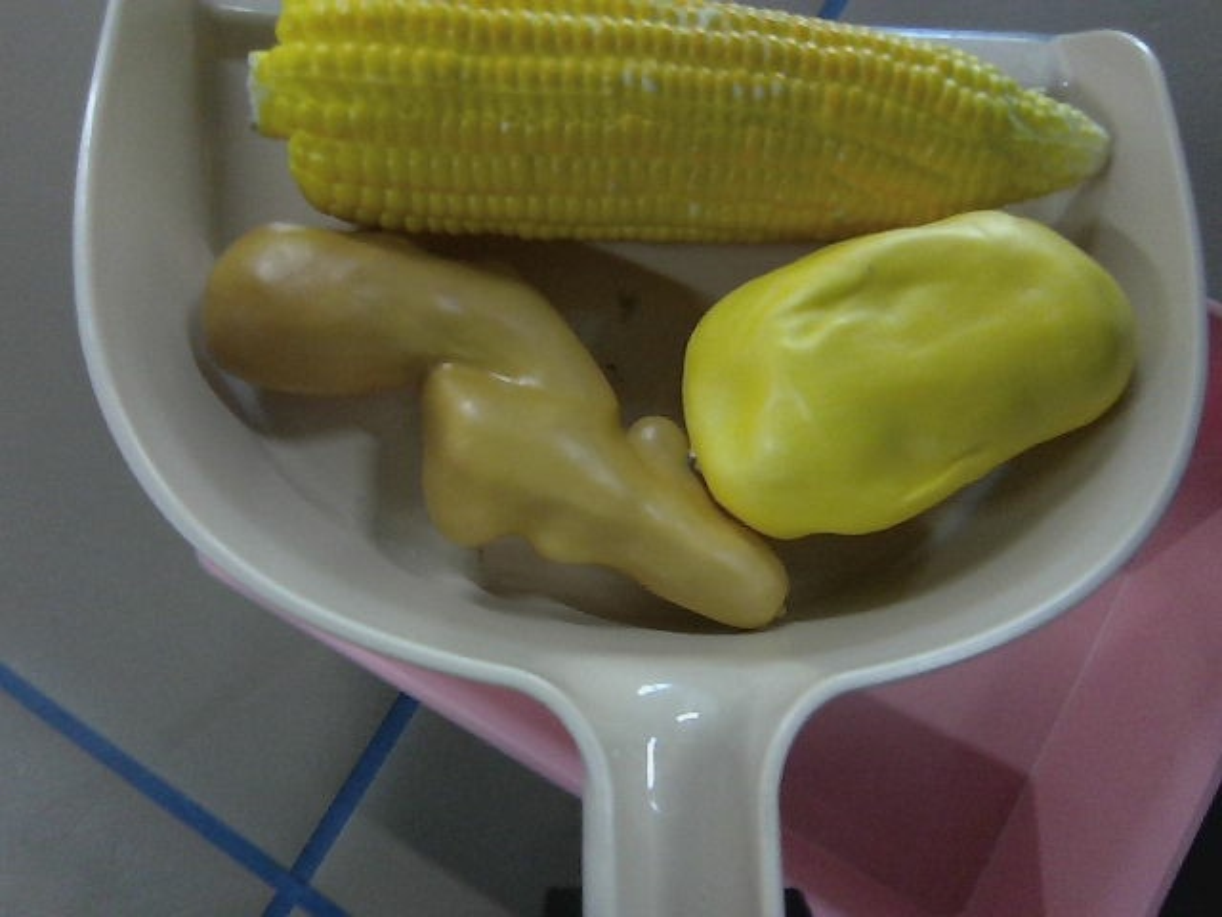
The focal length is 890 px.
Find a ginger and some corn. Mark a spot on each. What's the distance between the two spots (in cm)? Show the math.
Ginger: pixel (552, 459), depth ≈ 17.2 cm
Corn: pixel (669, 125), depth ≈ 17.0 cm
Difference in the image plane ≈ 6.8 cm
Depth difference = 17.2 − 17.0 = 0.2 cm
Distance = √(difference in the image plane² + depth difference²) = √(6.8² + 0.2²) = 6.8 cm
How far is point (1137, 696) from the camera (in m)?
0.324
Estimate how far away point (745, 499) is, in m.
0.168
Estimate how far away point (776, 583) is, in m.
0.177
